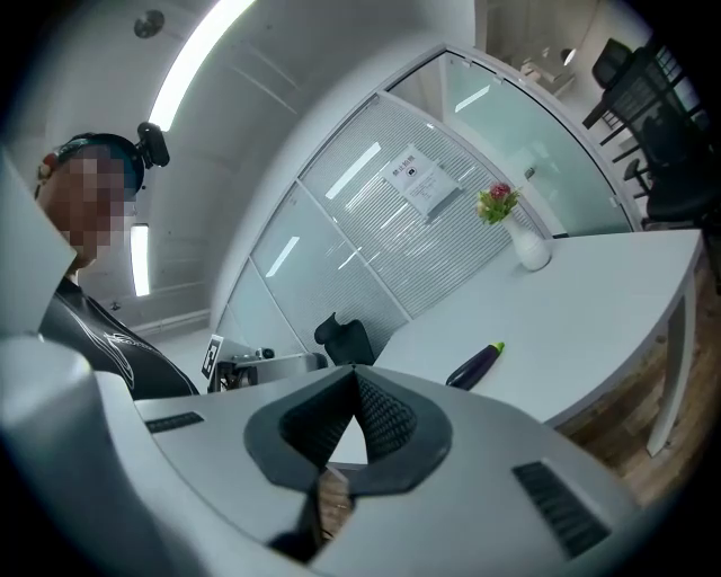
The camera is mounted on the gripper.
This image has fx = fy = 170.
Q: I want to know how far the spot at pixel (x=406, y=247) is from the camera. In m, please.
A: 1.204
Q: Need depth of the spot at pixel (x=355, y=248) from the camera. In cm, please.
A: 136.9
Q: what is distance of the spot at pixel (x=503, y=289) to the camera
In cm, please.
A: 53.2
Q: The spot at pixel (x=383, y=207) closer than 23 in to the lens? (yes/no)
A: No.
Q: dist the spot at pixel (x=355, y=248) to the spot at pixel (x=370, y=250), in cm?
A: 12.9
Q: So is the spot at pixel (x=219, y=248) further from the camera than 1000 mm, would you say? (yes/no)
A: Yes.
